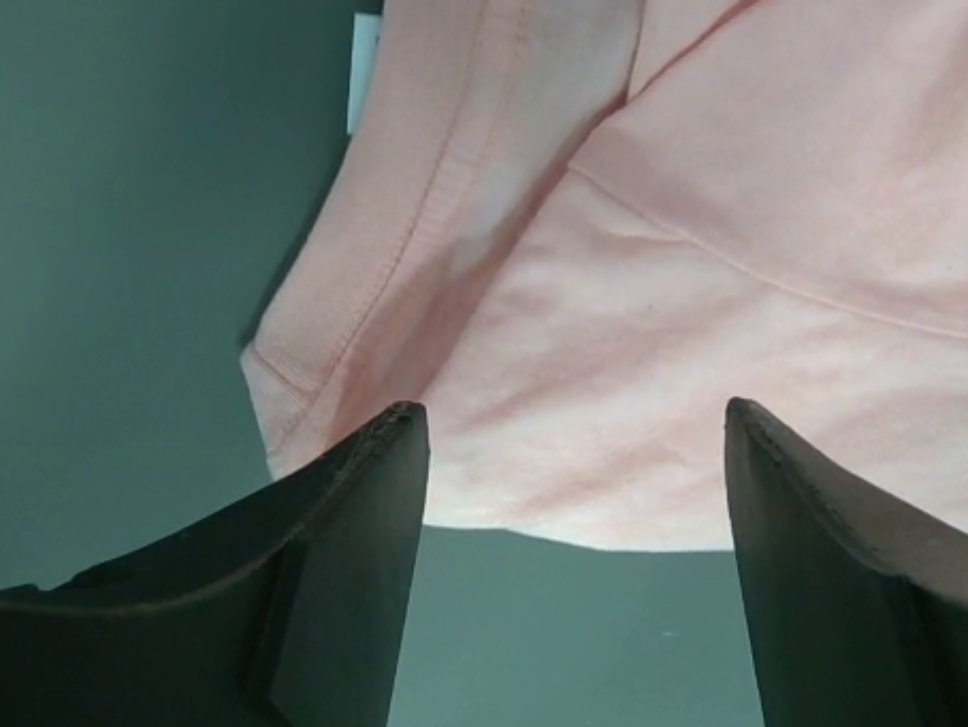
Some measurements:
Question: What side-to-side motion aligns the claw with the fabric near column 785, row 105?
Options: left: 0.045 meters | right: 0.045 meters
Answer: right: 0.045 meters

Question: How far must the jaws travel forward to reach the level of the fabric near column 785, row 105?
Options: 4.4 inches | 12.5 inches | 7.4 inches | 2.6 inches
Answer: 2.6 inches

